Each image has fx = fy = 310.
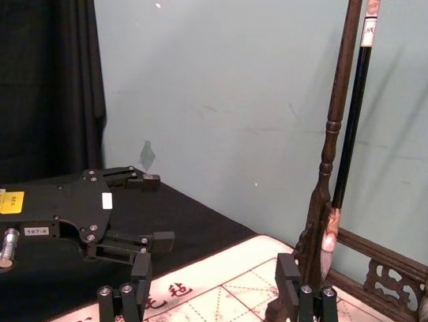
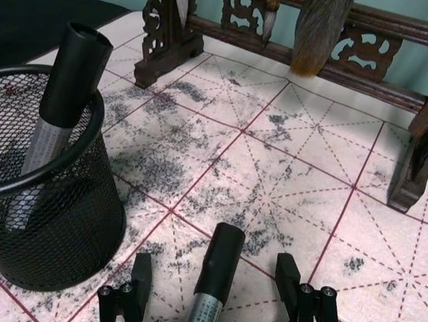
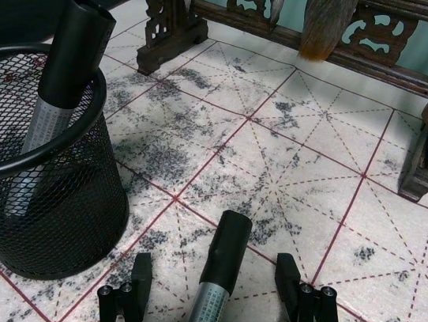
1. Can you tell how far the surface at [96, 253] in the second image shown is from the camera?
roughly 17.7 centimeters
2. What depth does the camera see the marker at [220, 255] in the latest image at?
roughly 16.9 centimeters
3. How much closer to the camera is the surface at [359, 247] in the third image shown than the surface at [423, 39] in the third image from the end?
12.1 centimeters
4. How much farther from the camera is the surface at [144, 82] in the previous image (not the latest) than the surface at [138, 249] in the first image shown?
6.4 centimeters
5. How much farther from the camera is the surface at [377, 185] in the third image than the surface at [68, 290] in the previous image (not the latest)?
5.4 centimeters
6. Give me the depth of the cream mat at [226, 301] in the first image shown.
roughly 34.8 centimeters
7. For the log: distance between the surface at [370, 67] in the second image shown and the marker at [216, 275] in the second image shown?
roughly 18.5 centimeters
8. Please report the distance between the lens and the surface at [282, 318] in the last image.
roughly 16.6 centimeters
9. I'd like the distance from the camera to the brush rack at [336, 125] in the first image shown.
roughly 28.9 centimeters
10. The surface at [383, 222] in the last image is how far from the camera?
roughly 20.9 centimeters
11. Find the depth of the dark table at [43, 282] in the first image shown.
roughly 35.3 centimeters
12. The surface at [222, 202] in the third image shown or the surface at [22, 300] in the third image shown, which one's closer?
the surface at [22, 300] in the third image shown
